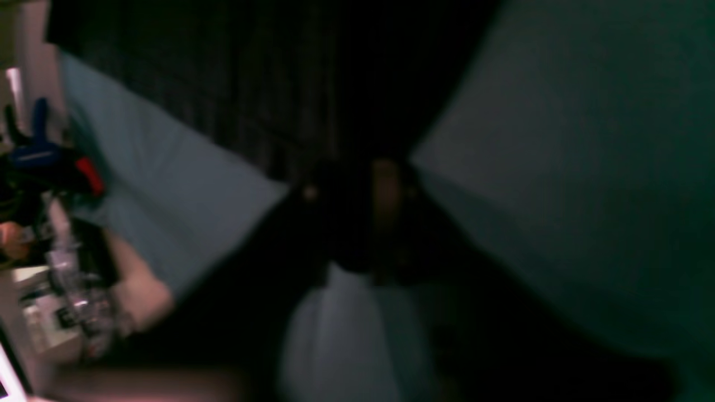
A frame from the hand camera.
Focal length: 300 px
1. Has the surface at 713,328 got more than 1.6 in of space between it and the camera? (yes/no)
yes
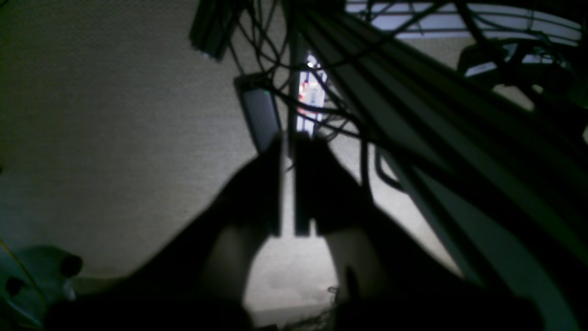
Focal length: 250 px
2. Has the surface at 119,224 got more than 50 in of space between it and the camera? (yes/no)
no
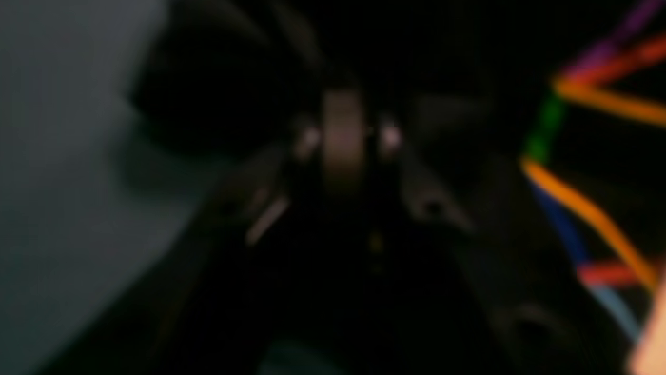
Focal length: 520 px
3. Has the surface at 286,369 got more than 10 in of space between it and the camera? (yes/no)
no
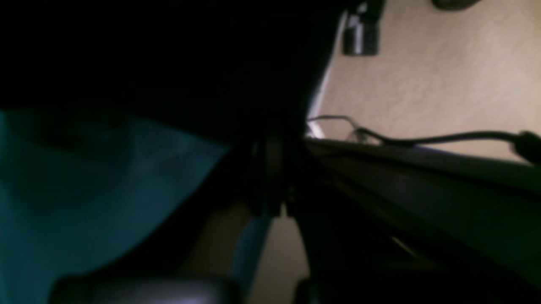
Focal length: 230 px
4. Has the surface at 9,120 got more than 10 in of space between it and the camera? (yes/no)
no
